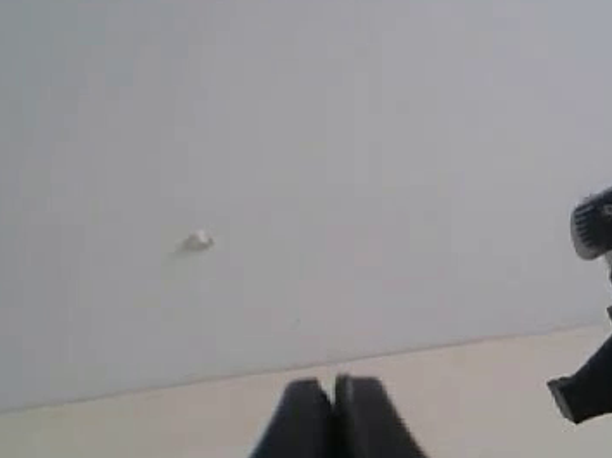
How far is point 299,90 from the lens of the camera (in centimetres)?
68.3

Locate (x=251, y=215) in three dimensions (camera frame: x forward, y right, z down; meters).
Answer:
(0.706, -0.045, -0.012)

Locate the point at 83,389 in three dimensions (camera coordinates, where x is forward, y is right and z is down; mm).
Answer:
(716, -184, 133)

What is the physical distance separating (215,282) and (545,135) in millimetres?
318

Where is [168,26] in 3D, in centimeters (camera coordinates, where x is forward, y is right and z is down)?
(64.3, -10.4, -15.3)

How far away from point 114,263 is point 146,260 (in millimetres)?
25

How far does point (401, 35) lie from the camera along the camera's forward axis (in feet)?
2.266

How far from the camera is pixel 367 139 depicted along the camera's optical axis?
710mm

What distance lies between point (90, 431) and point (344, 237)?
258 millimetres

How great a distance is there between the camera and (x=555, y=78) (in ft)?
2.421

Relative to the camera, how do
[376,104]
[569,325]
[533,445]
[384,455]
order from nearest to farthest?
1. [384,455]
2. [533,445]
3. [376,104]
4. [569,325]

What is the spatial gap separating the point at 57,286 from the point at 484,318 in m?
0.383

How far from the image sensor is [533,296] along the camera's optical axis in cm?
80.1

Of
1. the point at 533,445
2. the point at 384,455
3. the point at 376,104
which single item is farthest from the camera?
the point at 376,104

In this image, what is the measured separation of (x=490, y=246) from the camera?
0.772 metres

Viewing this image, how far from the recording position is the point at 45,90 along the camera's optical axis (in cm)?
63.6

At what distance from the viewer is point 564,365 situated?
74.8 centimetres

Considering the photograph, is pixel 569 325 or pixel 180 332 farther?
pixel 569 325

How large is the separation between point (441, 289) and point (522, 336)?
10.3 centimetres

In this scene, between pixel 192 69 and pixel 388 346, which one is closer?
pixel 192 69

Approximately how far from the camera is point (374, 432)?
98mm

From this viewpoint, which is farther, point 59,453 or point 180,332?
point 180,332
